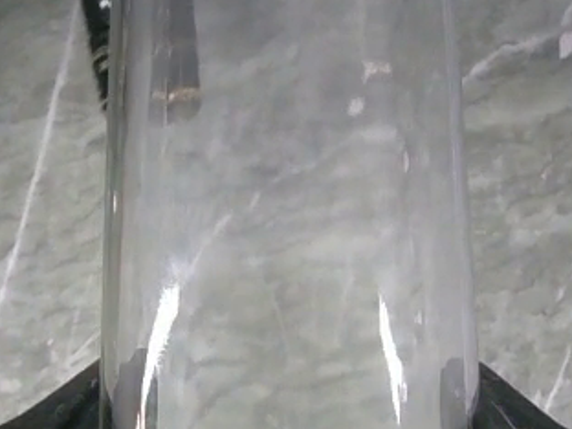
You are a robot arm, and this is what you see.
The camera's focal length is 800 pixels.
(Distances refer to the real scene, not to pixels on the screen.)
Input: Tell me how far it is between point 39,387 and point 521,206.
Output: It comes to 22 cm.
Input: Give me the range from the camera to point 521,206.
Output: That's 32 cm.
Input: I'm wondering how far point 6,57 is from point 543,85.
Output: It's about 22 cm.
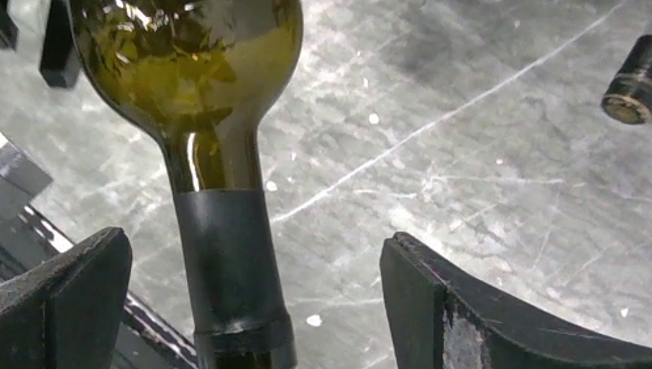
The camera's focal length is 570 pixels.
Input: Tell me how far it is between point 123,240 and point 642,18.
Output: It comes to 44 cm.
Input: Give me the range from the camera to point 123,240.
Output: That's 14 cm.
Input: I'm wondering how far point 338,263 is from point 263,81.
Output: It's about 28 cm.
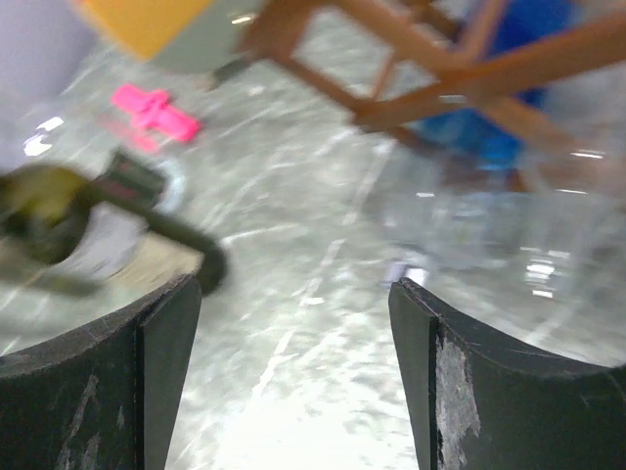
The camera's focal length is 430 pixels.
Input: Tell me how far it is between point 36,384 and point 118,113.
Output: It comes to 58 cm.
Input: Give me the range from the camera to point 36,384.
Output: That's 6 cm.
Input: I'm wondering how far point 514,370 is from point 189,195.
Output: It's about 46 cm.
